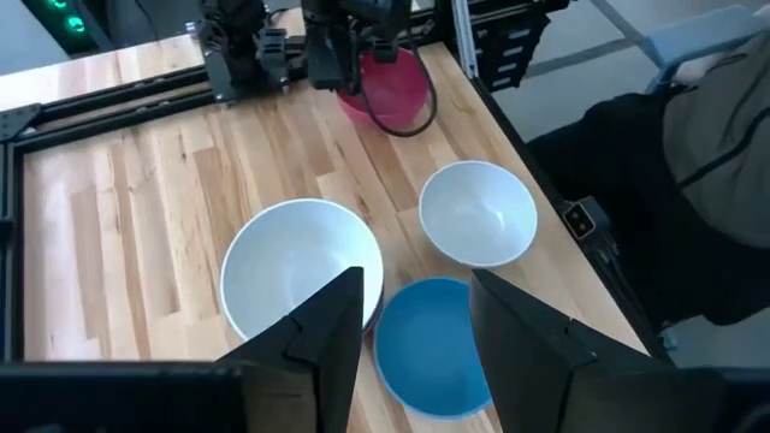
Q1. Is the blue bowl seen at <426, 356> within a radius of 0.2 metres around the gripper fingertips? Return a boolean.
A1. False

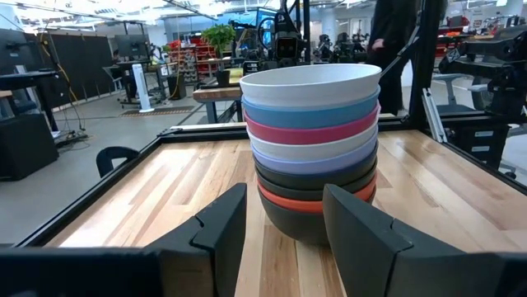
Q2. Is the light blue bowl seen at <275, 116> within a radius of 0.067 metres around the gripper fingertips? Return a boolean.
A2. False

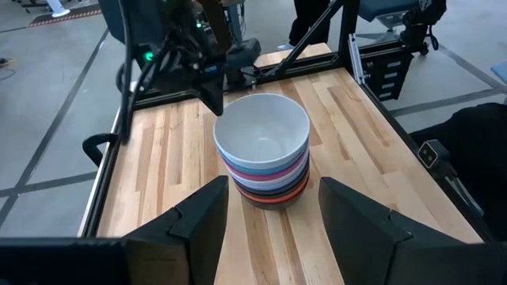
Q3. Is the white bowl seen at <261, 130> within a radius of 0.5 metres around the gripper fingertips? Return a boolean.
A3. True

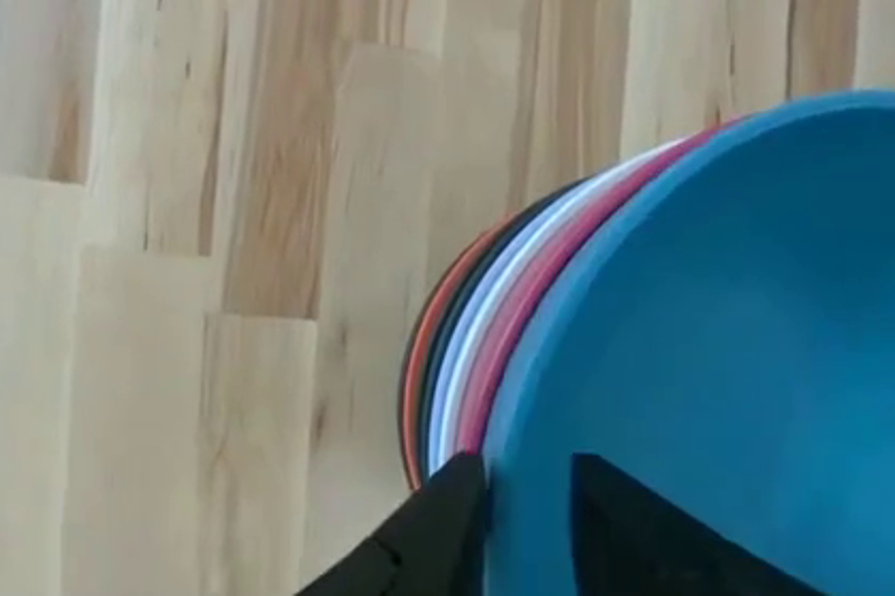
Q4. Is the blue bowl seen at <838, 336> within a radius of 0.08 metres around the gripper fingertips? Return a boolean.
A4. False

